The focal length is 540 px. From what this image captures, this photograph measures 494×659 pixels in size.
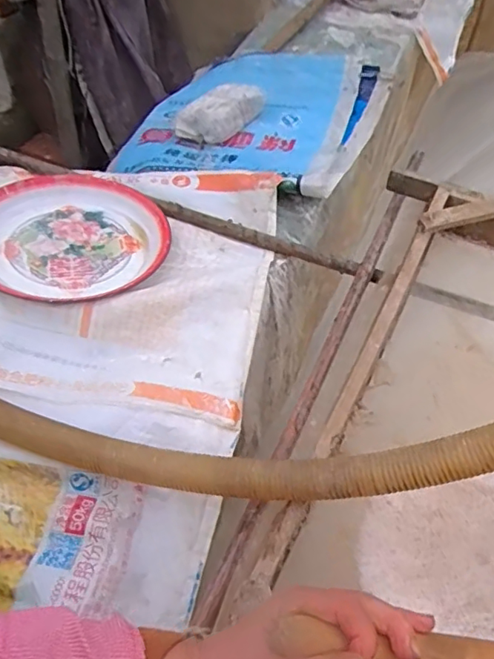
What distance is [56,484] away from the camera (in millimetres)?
779

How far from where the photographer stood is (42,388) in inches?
34.47

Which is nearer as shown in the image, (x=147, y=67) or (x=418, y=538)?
(x=418, y=538)

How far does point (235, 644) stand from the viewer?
1.063 ft

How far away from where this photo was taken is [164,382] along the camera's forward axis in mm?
904

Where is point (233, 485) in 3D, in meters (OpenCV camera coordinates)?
(-0.018, 0.200, 0.676)

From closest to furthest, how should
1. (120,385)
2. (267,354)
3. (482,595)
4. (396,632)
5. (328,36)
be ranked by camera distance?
1. (396,632)
2. (482,595)
3. (120,385)
4. (267,354)
5. (328,36)

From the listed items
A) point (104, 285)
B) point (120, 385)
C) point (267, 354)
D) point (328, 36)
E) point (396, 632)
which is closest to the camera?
point (396, 632)

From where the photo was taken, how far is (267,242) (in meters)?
1.107

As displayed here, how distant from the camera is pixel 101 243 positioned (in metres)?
1.093

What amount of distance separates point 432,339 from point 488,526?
1.084ft

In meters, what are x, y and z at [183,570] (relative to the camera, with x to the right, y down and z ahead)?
(-0.091, 0.342, 0.735)

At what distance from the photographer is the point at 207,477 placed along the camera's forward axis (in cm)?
69.0

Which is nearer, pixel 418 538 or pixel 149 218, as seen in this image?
pixel 418 538

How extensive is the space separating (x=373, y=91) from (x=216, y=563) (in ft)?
3.774

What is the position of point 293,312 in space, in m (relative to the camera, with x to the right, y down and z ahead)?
(0.102, -0.036, 1.199)

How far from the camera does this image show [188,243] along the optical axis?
3.626 ft

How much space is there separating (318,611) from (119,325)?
704mm

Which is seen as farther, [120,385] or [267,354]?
[267,354]

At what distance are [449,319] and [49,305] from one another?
71.2 cm

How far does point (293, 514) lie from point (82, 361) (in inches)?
17.95

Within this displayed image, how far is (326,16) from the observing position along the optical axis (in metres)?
1.683

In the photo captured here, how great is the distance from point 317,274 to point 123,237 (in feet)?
1.494
